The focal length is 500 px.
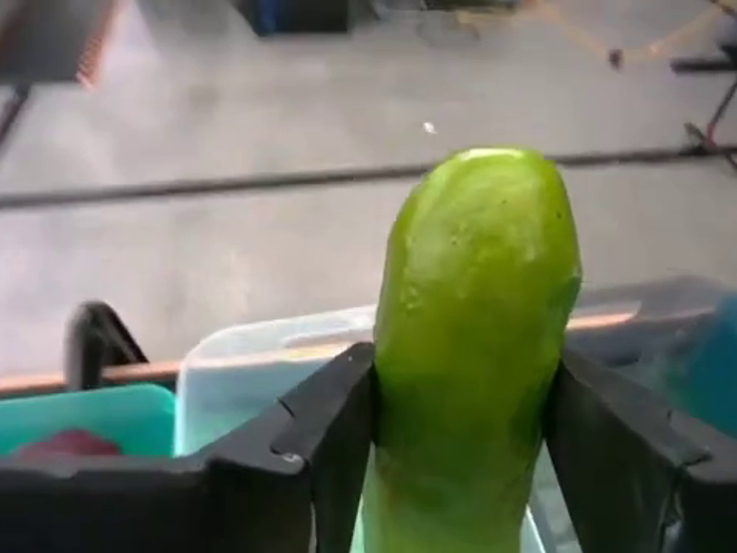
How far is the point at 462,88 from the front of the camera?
2094mm

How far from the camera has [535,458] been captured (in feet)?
0.336

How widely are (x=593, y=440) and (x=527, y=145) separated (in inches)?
75.53

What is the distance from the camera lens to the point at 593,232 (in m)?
1.528

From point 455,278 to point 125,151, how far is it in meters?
1.981

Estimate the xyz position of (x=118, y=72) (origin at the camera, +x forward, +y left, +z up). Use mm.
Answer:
(2150, 1042, 853)

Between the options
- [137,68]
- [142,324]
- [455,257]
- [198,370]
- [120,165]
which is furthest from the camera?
[137,68]

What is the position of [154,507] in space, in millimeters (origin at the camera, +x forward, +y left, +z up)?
(38, 16, -17)

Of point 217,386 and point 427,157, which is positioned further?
point 427,157

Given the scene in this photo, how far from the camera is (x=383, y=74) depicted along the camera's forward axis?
7.113 feet

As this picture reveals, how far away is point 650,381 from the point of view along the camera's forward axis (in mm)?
302

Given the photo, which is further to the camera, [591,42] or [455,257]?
[591,42]

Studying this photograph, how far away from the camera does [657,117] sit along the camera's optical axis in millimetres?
1965

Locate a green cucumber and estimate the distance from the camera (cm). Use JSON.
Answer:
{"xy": [473, 307], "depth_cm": 8.6}

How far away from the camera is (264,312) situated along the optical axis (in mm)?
1335

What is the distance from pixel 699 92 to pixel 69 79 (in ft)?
8.805

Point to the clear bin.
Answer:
[251, 361]

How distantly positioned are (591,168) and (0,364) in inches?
73.28

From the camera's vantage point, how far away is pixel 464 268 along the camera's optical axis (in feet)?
0.281
